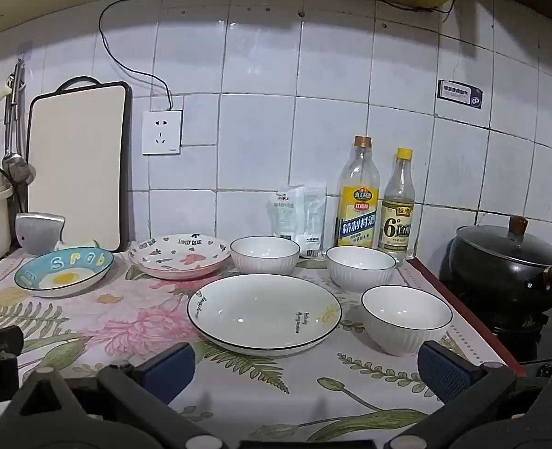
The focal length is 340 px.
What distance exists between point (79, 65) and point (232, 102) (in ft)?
1.237

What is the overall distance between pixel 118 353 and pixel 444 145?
2.383 feet

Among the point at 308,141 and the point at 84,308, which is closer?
the point at 84,308

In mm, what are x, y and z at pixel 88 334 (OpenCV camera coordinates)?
(-254, 137, 396)

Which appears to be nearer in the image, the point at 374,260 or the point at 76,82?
the point at 374,260

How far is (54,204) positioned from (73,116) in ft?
0.641

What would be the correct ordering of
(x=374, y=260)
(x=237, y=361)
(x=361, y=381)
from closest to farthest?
(x=361, y=381) → (x=237, y=361) → (x=374, y=260)

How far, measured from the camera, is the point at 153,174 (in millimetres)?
705

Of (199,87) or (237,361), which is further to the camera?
(199,87)

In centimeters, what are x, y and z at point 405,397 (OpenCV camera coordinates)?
(13.6, 18.0, 31.4)

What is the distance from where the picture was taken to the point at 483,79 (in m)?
0.644

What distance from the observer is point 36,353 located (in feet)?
1.109

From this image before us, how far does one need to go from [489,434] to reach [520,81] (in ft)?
2.956

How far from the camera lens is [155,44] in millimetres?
631

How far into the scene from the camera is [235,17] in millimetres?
622

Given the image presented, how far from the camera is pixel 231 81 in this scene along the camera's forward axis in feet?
2.161

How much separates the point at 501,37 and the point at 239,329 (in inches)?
33.59

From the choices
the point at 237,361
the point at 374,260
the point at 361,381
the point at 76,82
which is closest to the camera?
the point at 361,381

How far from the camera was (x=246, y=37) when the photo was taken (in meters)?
0.634

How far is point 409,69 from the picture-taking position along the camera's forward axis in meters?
0.648

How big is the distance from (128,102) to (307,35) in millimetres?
391

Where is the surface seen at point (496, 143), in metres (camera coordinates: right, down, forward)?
(0.509, -0.207, 0.682)

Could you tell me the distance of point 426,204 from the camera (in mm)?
723
